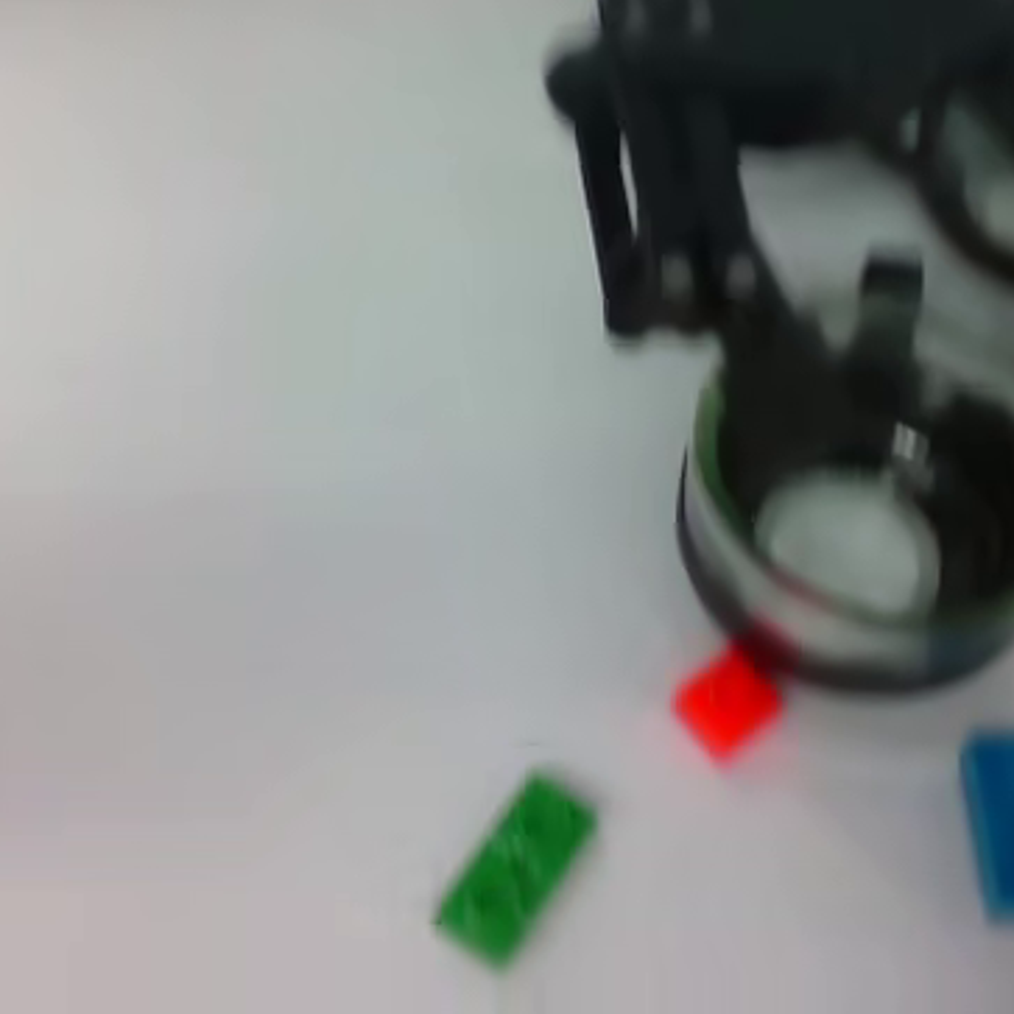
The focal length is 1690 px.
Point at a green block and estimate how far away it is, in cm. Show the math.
Pixel: (498, 895)
Edge pixels: (467, 944), (569, 791)
Size in pixels = sqrt((569 - 467)^2 + (944 - 791)^2) = 184 px
True size ≈ 3.2 cm
Distance = focal length * true size / size in pixels = 1690 * 3.2 / 184 = 29.4 cm
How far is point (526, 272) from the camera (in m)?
0.39
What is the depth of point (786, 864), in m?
0.32
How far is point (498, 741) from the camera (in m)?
0.33
